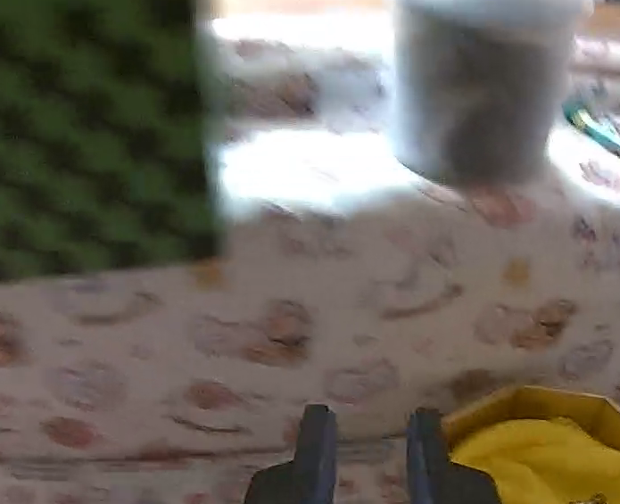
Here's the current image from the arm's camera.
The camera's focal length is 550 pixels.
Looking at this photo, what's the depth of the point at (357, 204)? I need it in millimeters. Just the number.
213
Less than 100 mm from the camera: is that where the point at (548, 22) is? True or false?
False.
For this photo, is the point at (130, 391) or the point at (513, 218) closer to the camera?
point at (513, 218)
